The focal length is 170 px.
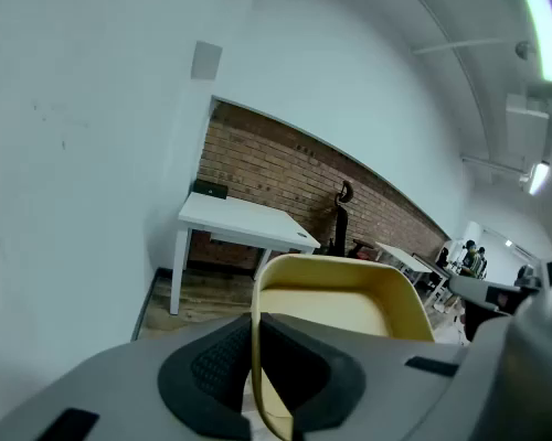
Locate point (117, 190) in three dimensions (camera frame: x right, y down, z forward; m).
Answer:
(-0.491, -0.107, 0.385)

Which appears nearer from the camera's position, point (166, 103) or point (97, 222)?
point (97, 222)

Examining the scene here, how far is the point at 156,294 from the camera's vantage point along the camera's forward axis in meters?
0.963

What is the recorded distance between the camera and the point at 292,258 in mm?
138

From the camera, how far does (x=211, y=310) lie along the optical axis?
1.086m

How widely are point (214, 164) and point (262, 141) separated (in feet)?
1.344

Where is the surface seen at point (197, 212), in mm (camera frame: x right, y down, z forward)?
(-389, -46, 768)

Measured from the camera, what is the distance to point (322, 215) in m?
1.703

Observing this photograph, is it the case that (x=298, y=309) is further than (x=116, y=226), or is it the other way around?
(x=116, y=226)

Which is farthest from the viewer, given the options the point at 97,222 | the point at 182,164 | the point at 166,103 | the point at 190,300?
the point at 190,300

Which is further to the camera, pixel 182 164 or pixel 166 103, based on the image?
pixel 182 164

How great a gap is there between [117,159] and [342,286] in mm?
611

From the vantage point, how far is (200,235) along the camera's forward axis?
1.327 m

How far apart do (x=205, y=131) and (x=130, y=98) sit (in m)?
0.814

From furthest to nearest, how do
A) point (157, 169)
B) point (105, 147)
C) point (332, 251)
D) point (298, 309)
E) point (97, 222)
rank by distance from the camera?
point (332, 251)
point (157, 169)
point (97, 222)
point (105, 147)
point (298, 309)

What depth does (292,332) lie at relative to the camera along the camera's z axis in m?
0.075

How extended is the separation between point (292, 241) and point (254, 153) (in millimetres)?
771

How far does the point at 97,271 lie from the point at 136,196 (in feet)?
1.146

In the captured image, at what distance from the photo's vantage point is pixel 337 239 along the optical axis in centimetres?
144.1

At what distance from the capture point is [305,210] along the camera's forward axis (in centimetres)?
160.5

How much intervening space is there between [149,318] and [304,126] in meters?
1.715

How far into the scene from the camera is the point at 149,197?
0.709 metres

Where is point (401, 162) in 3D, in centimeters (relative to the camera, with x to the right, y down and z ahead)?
(140.5, -65.5, 164.5)
